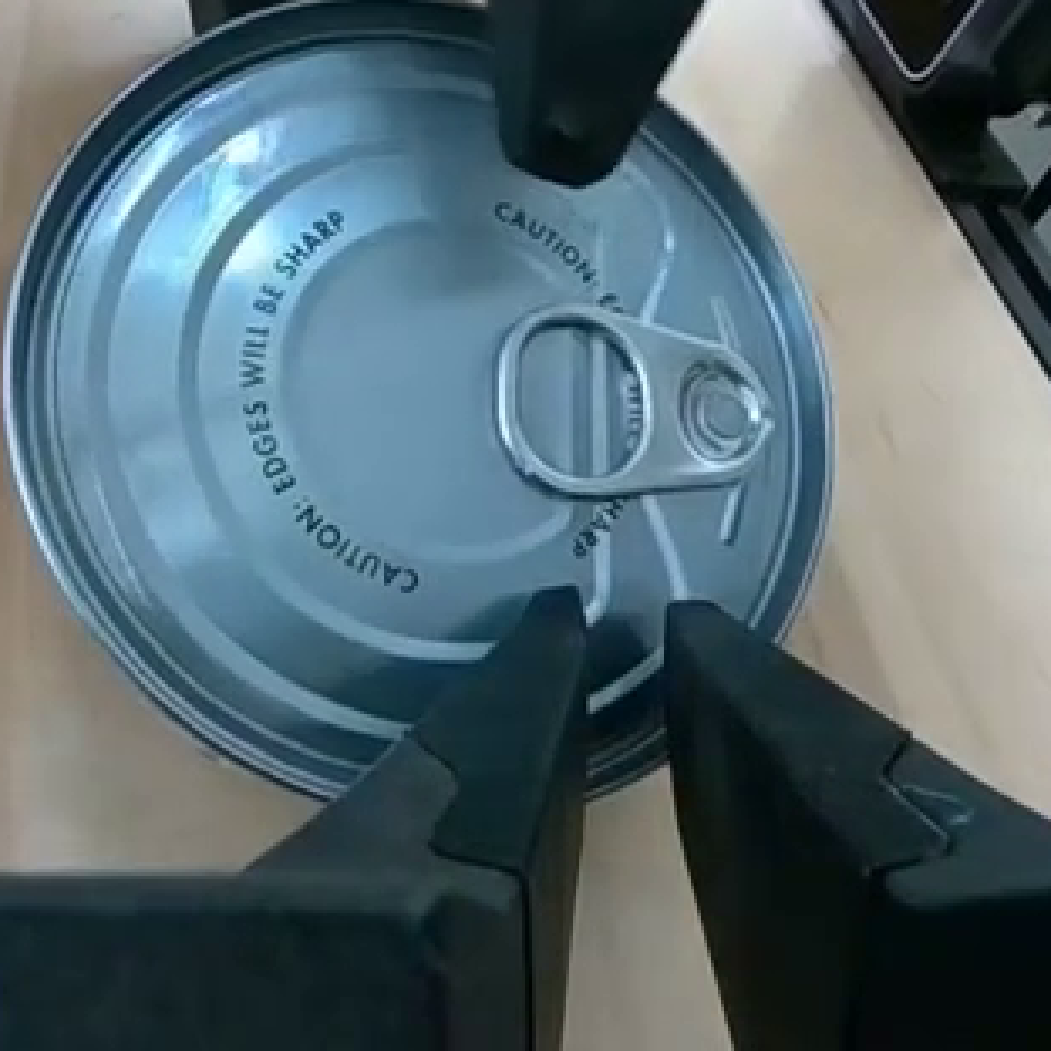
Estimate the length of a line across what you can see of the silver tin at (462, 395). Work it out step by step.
True size ~ 8.4 cm
Edge pixels: (5, 395), (826, 395)
Size in pixels = 826 - 5 = 821 px
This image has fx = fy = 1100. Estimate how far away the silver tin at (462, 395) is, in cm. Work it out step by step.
Depth = focal length * true size / size in pixels = 1100 * 8.4 / 821 = 11.3 cm
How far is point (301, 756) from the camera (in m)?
0.098
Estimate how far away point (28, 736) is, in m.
0.109
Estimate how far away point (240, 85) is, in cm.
11.3
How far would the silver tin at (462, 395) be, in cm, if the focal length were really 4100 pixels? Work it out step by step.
Depth = focal length * true size / size in pixels = 4100 * 8.4 / 821 = 41.9 cm
